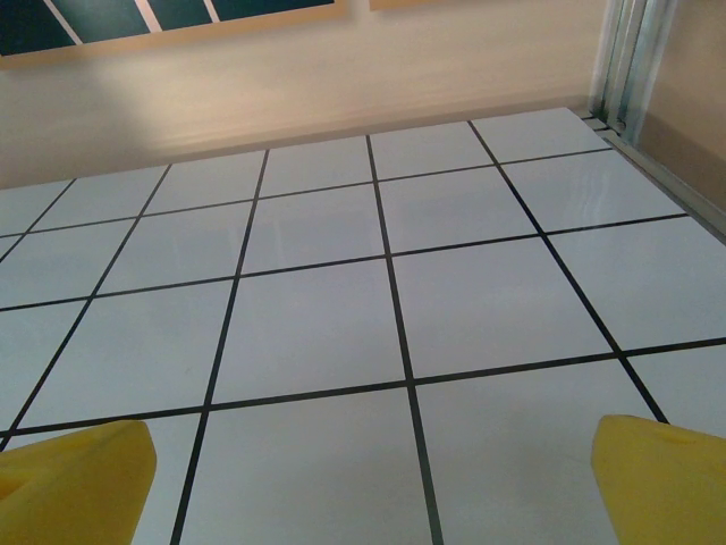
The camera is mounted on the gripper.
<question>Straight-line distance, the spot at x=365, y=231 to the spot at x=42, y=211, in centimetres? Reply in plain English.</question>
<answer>The straight-line distance between the spot at x=365, y=231 and the spot at x=42, y=211 is 30.9 cm.</answer>
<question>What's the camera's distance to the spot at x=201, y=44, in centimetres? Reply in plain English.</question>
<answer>From where the picture was taken, the spot at x=201, y=44 is about 41.2 cm away.</answer>
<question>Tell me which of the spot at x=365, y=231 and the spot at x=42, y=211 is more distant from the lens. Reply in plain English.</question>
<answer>Looking at the spot at x=365, y=231 and the spot at x=42, y=211, the one further back is the spot at x=42, y=211.</answer>
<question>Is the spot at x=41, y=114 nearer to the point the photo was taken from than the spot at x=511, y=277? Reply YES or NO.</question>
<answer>NO</answer>
